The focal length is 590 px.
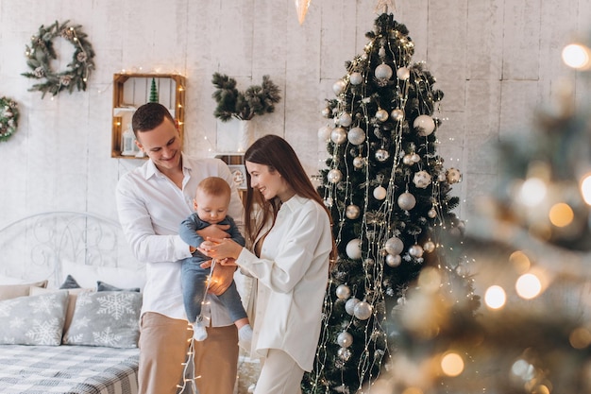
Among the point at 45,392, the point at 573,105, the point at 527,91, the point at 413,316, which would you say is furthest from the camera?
the point at 527,91

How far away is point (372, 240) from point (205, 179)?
4.01ft

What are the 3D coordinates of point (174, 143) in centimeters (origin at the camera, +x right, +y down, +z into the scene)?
(-49, -22, 238)

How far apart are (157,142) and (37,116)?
286 centimetres

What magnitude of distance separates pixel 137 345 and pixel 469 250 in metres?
3.57

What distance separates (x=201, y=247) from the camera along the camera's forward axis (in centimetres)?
220

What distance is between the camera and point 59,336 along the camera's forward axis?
3838mm

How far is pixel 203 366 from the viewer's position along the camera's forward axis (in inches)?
91.7

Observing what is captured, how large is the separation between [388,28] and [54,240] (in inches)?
120

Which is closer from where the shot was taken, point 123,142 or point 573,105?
point 573,105

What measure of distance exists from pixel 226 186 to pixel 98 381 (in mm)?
1535

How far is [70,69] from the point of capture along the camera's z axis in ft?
15.1

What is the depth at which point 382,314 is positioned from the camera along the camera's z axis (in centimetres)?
321

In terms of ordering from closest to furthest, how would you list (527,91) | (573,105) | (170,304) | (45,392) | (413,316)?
(573,105) < (413,316) < (170,304) < (45,392) < (527,91)

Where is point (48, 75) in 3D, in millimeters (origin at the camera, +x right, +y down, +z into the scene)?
(-1933, -953, 4605)

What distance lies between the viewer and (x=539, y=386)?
23.1 inches

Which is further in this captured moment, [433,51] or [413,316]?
[433,51]

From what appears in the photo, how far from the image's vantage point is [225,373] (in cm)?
235

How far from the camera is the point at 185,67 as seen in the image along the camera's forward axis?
4.49 metres

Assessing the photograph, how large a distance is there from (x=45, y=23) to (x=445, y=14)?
121 inches

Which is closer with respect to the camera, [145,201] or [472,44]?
[145,201]

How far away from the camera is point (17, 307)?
12.8ft

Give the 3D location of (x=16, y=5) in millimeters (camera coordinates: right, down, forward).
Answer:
(-2228, -1531, 4699)
